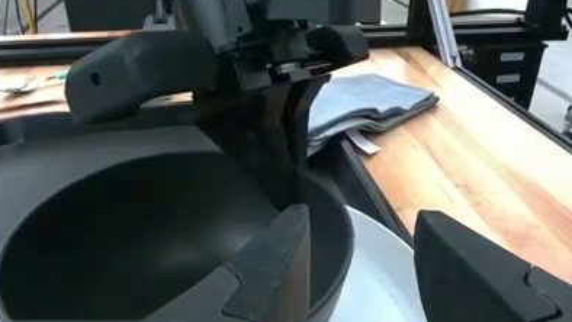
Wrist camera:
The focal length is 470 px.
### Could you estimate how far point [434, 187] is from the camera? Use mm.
It's 395 millimeters away.

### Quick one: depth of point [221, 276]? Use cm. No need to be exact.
Roughly 7 centimeters from the viewpoint.

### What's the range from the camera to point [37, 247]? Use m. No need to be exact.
Approximately 0.24 meters.

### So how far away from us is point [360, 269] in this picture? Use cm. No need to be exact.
Depth: 31 centimeters.

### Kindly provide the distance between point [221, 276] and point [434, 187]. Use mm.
I get 351 millimeters.

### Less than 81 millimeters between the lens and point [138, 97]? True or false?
False.

